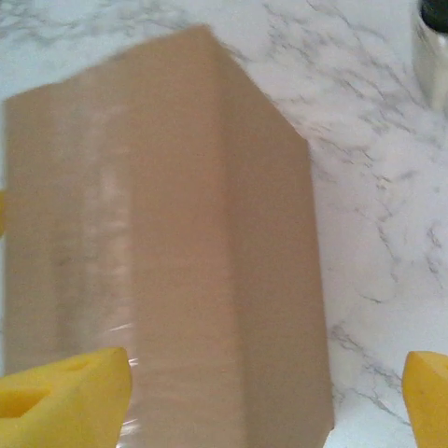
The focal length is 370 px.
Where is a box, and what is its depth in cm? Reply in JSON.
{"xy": [154, 253], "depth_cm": 15.5}
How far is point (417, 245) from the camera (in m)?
0.27
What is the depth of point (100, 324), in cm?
16.3
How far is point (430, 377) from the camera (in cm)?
7.9
